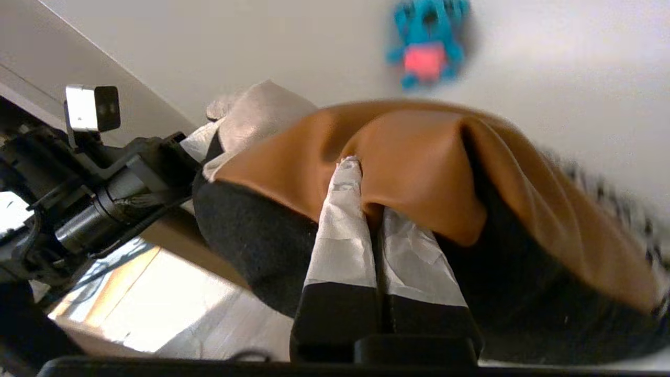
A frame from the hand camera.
Q: please estimate depth for the koala at (426, 42)
A: ~625mm.
Q: From the camera, how far is the spot at (126, 168)?
A: ~313mm.
Q: Based on this photo, what's the distance between the spot at (45, 45) and the koala at (426, 42)?
A: ~565mm.
Q: What distance is the spot at (60, 67) from the camera at?
A: ~393mm.
